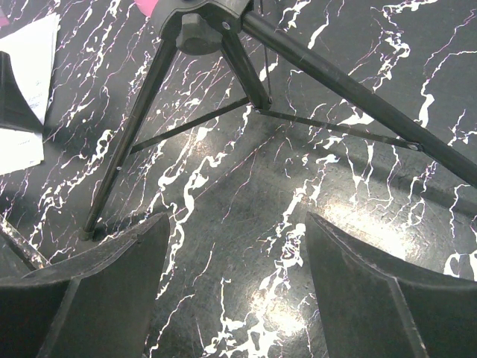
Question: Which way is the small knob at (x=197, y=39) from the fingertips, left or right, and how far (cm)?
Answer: left 2.2

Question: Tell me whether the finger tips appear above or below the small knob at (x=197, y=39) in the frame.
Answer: below

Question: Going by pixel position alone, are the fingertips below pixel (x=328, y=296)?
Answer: no

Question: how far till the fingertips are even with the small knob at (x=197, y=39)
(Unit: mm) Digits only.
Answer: 88

